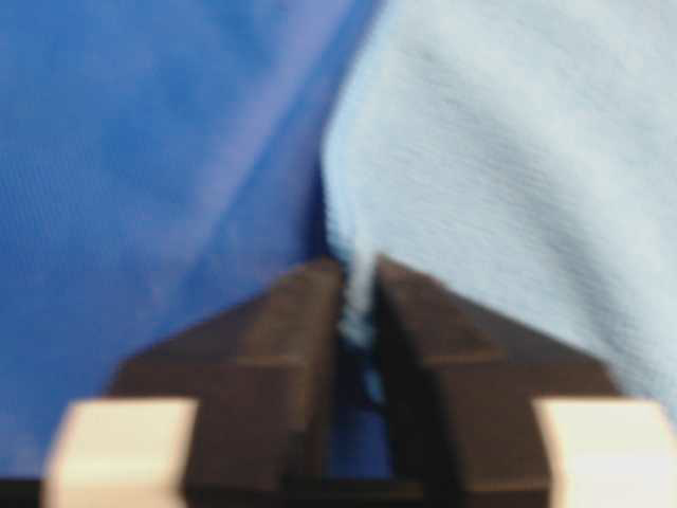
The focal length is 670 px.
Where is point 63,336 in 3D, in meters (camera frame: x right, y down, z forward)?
(-0.057, 0.019, 0.147)

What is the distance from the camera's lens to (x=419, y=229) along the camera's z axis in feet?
0.558

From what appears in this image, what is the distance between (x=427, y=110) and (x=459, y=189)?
0.074 feet

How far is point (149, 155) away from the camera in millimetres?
161

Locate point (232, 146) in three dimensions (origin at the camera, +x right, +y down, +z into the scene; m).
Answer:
(-0.023, -0.025, 0.163)

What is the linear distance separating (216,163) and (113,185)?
25mm

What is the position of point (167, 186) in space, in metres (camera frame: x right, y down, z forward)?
(-0.038, -0.015, 0.159)

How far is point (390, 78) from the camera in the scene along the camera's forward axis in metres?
0.176

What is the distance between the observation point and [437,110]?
0.176 m

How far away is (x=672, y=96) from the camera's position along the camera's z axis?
0.181 m

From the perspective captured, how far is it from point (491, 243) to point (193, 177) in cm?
7.6

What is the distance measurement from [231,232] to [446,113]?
0.065 m

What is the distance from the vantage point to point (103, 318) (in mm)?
148

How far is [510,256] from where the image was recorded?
6.71 inches

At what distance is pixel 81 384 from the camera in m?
0.143

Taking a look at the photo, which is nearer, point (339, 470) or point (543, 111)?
point (339, 470)

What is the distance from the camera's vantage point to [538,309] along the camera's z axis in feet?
0.553

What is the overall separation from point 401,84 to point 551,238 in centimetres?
5.6
